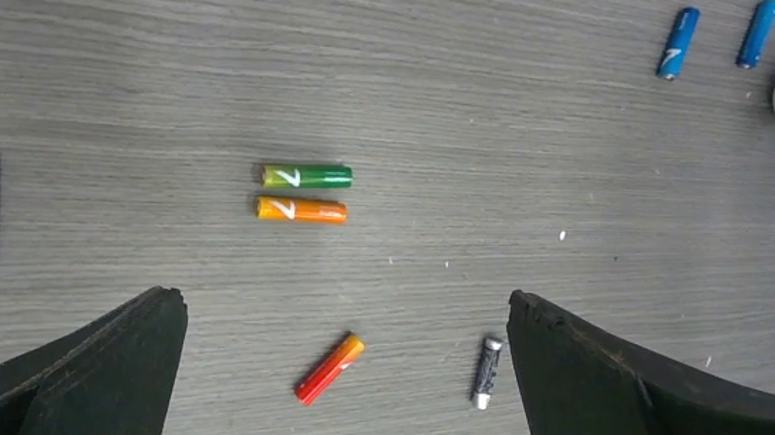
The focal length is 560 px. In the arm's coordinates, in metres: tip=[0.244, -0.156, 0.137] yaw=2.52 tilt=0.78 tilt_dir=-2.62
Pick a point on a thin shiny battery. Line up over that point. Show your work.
Thin shiny battery: at (765, 13)
Where the gripper would land: (248, 229)
Gap right in the image ≈ 0.330 m
Gap up in the image ≈ 0.120 m
Image right, in the arm's axes = (cos(yaw), sin(yaw)) = (cos(2.52), sin(2.52)) = (-0.813, 0.582)
Image up, in the arm's axes = (-sin(yaw), cos(yaw)) = (-0.582, -0.813)
Move = gap right * image right + gap up * image up = 0.330 * (-0.813, 0.582) + 0.120 * (-0.582, -0.813) = (-0.338, 0.095) m
Target = tip + move = (0.244, -0.156) + (-0.338, 0.095) = (-0.094, -0.061) m
Distance to move = sqrt((-0.338)^2 + 0.095^2) = 0.351 m
Lined up to begin with (within 0.02 m)? 0.351 >= 0.02, so no
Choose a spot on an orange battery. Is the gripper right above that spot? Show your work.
Orange battery: at (351, 347)
Where the gripper would land: (248, 229)
Gap right in the image ≈ 0.048 m
Gap up in the image ≈ -0.062 m
Image right, in the arm's axes = (cos(yaw), sin(yaw)) = (cos(2.52), sin(2.52)) = (-0.813, 0.582)
Image up, in the arm's axes = (-sin(yaw), cos(yaw)) = (-0.582, -0.813)
Move = gap right * image right + gap up * image up = 0.048 * (-0.813, 0.582) + (-0.062) * (-0.582, -0.813) = (-0.003, 0.078) m
Target = tip + move = (0.244, -0.156) + (-0.003, 0.078) = (0.241, -0.078) m
Distance to move = sqrt((-0.003)^2 + 0.078^2) = 0.078 m
Lined up (within 0.02 m)? 0.078 >= 0.02, so no
